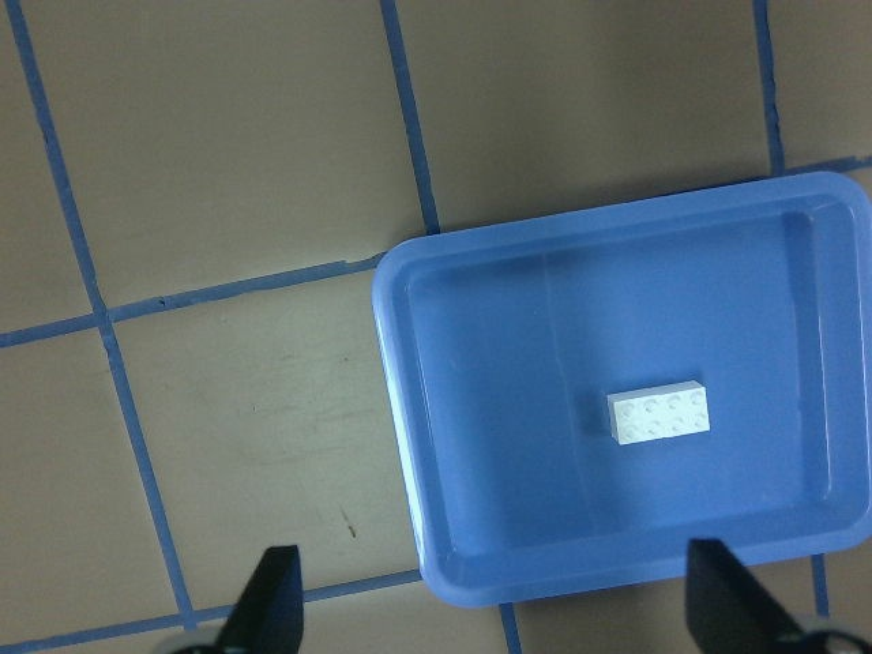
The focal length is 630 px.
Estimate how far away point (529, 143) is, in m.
0.43
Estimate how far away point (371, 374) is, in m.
0.46
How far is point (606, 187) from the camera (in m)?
0.44
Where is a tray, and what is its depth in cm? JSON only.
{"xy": [409, 451], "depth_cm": 44.0}
